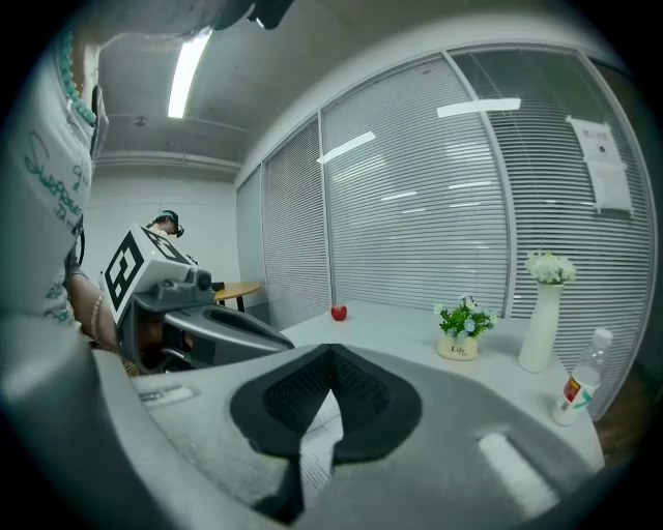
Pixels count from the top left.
distance camera pixel <342, 255> -> Depth: 1.154 metres.
Is pixel <325, 167> nearer the camera than pixel <443, 157> is? -> No
Relative to pixel <314, 200>, how far back does pixel <235, 248> sit? -> It's 1.415 metres deeper.
Camera distance of pixel <291, 291>? -> Maybe 1.629 metres.
What distance separates pixel <416, 287> from the camera? -> It's about 0.824 metres away.
How far is pixel <235, 248> located from pixel <314, 200>? -> I get 2.231 metres.
